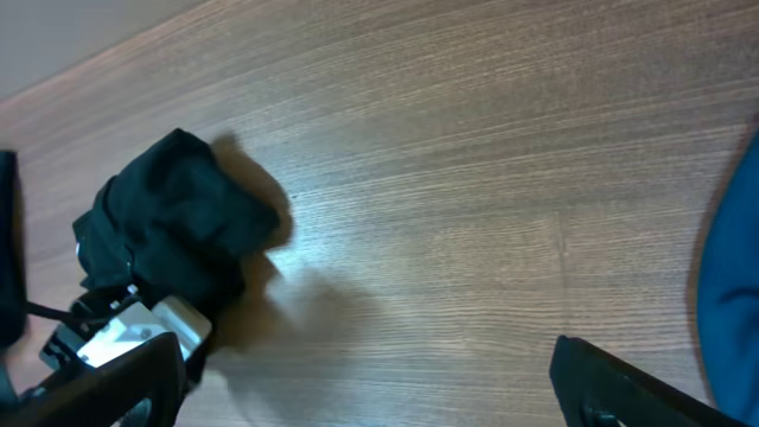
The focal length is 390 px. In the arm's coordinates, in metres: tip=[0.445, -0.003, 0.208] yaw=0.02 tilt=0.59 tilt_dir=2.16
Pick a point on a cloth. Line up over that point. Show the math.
Cloth: pixel (728, 278)
Going straight down, the gripper lands at: (472, 274)
Gap right in the picture ≈ 0.154 m
Gap up in the picture ≈ 0.005 m
Picture right, in the arm's axes = (cos(yaw), sin(yaw)) = (cos(0.02), sin(0.02)) = (1.000, 0.020)
Picture up, in the arm's axes = (-sin(yaw), cos(yaw)) = (-0.020, 1.000)
Move = gap right × picture right + gap up × picture up = 0.154 × (1.000, 0.020) + 0.005 × (-0.020, 1.000) = (0.154, 0.008) m
Target = tip + move = (0.445, -0.003) + (0.154, 0.008) = (0.599, 0.005) m
Length of the move = √(0.154² + 0.008²) = 0.154 m
Lined up before moving (within 0.02 m)? 0.154 ≥ 0.02, so no
